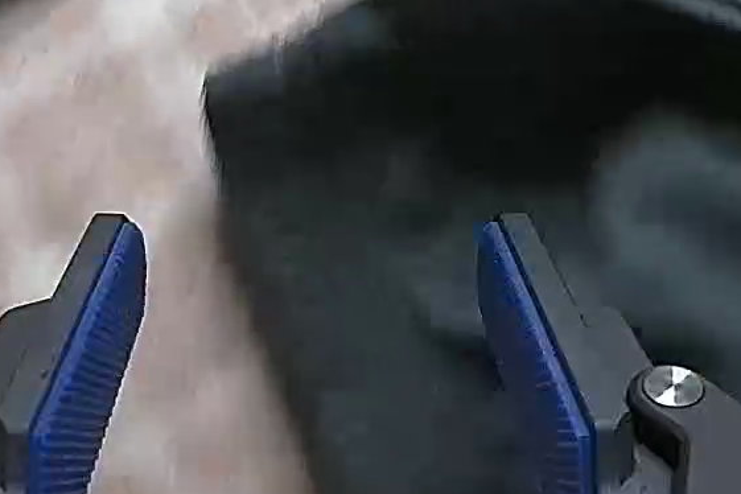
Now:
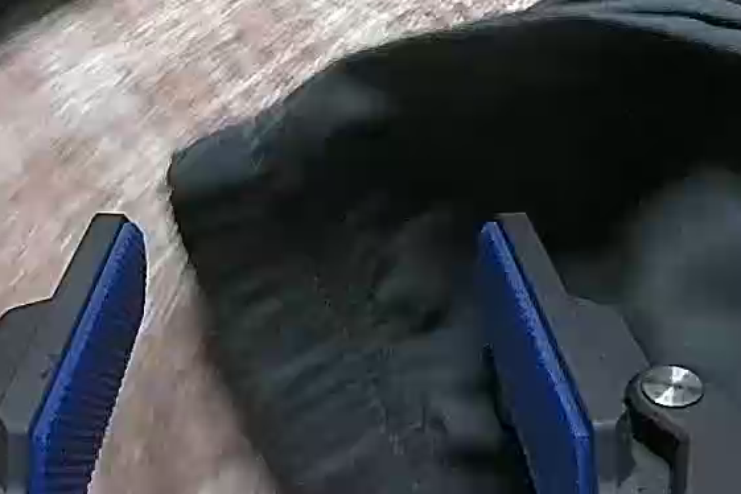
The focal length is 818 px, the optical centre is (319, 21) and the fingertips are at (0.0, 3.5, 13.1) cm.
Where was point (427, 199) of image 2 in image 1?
[425, 124]
